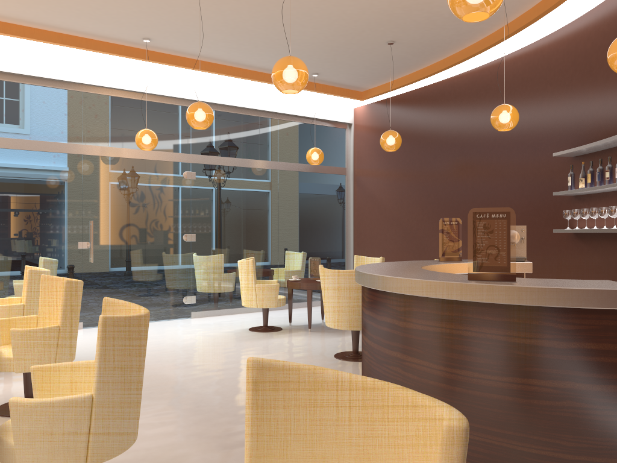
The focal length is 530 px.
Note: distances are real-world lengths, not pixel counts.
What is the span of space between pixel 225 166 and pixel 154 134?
1.89m

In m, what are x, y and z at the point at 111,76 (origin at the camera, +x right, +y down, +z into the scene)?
(-2.88, -2.26, 7.81)

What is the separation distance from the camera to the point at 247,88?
9085mm

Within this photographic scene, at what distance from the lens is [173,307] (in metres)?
8.43

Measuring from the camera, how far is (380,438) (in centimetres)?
135

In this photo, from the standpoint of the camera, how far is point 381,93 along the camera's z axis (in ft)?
31.1

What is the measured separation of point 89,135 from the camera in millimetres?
7717

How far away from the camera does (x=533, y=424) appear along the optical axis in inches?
109

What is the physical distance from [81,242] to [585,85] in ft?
22.2

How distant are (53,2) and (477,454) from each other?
6278mm

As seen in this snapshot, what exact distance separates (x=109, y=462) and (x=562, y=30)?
21.1 feet

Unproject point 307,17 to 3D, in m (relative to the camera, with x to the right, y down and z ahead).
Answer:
(-0.01, -2.61, 6.51)

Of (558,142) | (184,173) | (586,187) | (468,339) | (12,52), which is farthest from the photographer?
(184,173)

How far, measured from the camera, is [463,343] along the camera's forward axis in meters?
2.97

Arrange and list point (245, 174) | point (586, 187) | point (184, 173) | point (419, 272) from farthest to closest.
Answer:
1. point (245, 174)
2. point (184, 173)
3. point (586, 187)
4. point (419, 272)

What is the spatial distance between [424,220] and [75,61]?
5.81 meters

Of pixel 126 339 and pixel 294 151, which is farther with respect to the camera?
pixel 294 151

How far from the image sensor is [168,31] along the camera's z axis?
6972 millimetres

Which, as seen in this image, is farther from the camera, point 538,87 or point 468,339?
point 538,87

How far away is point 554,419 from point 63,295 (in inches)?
135

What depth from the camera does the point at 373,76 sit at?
29.5 ft

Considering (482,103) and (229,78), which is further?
(229,78)

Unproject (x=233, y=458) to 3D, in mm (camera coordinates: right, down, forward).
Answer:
(-457, 1381, 3254)
